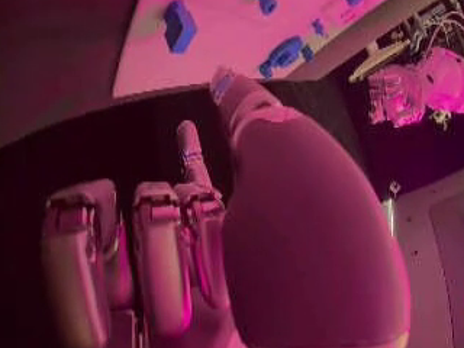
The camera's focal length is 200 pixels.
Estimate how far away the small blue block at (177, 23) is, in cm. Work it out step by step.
Real size ~ 3.0 cm
Edge pixels: (172, 2), (185, 49)
Size in the image = sqrt((185 - 172)**2 + (49 - 2)**2) = 49 px
Distance = focal length * real size / size in the image = 200 * 3.0 / 49 = 12.2 cm
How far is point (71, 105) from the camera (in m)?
0.14
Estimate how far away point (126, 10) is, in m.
0.10
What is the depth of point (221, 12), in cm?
15.0
